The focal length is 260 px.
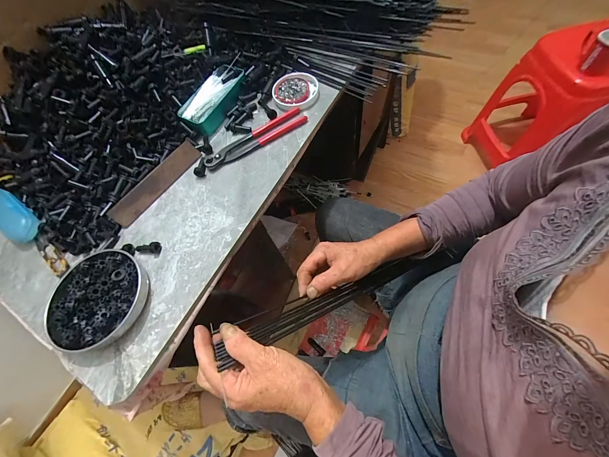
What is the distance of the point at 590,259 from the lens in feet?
0.599

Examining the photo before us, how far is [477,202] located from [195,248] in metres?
0.425

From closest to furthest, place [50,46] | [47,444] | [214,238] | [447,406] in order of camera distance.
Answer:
1. [447,406]
2. [214,238]
3. [50,46]
4. [47,444]

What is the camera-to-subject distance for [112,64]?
53.2cm

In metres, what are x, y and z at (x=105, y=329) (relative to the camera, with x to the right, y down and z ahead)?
(-0.268, 0.135, 0.356)

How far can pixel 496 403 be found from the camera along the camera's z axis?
0.203m

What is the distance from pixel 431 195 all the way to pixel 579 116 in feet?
1.864

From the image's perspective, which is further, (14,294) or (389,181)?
(389,181)

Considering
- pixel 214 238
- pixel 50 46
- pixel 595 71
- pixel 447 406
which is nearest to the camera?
pixel 447 406

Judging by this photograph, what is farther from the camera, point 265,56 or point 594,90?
point 594,90

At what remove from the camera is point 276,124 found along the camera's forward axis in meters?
0.498

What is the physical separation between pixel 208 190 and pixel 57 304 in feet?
0.889

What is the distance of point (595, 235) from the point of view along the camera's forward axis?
0.185 m

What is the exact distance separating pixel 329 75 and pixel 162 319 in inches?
21.29

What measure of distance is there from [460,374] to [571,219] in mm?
159

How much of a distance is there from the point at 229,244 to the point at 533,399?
1.213ft

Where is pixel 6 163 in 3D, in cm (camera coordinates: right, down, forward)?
(-61.2, -13.3, 54.4)

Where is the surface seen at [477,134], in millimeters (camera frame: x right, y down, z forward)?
(931, -504, 1426)

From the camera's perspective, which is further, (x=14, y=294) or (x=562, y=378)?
(x=14, y=294)

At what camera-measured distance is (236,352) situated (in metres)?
0.275

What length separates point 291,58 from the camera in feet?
1.885

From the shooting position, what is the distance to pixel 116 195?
0.469 m

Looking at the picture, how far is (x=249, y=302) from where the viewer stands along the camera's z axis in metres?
1.174
